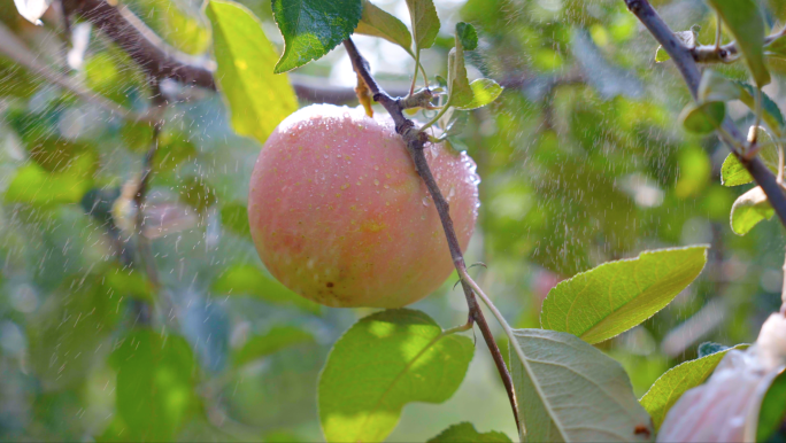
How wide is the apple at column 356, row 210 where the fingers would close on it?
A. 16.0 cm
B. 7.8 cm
B. 7.8 cm

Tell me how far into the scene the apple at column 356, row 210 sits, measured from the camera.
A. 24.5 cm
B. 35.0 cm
A. 24.5 cm

